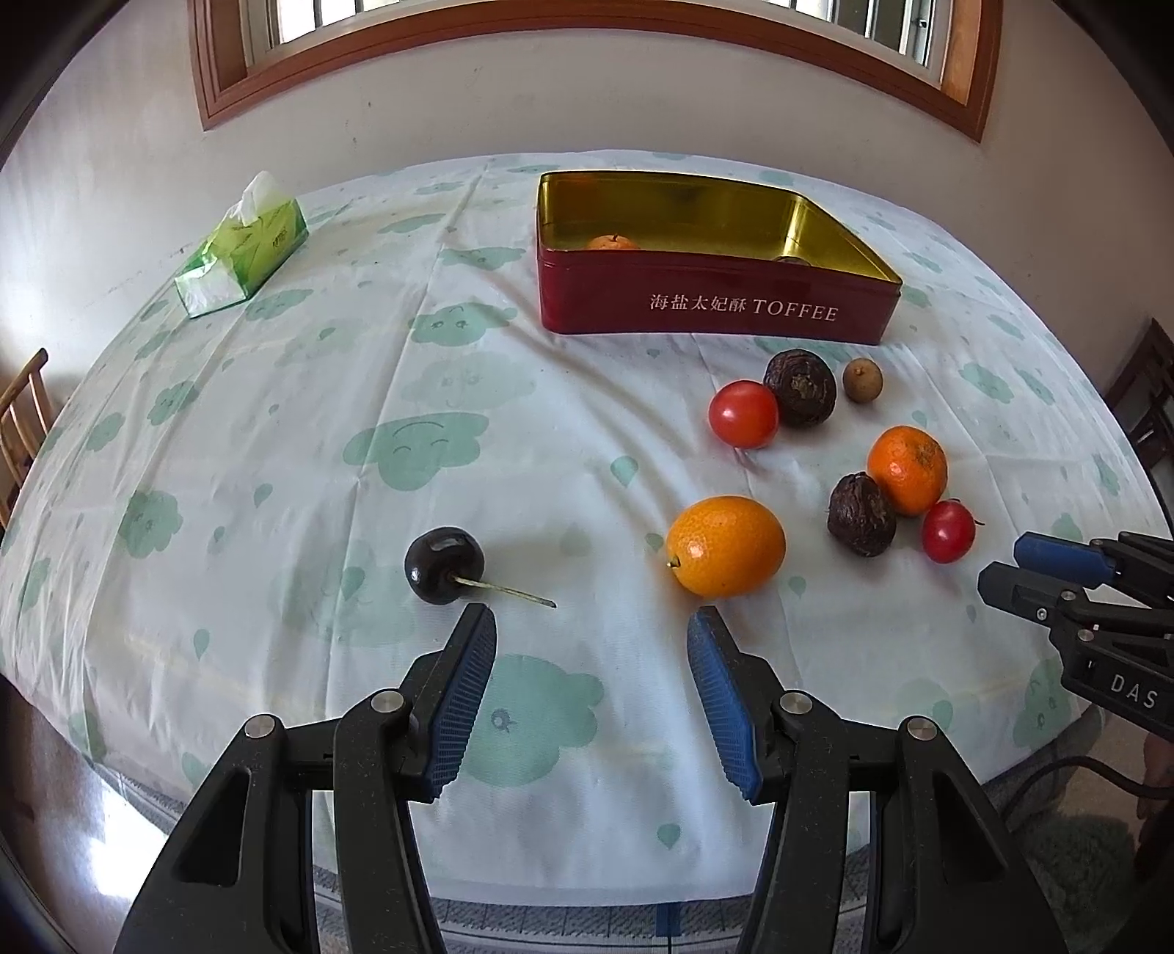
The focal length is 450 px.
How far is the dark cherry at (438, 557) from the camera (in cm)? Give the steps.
Real span ≈ 2.4 cm
Edge pixels: (421, 535), (464, 592)
Span in pixels = sqrt((464 - 421)^2 + (592 - 535)^2) = 71 px
Distance = focal length * real span / span in pixels = 450 * 2.4 / 71 = 15.2 cm
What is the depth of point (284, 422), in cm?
20.6
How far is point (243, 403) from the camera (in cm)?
21.5
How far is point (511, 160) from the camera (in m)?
0.48
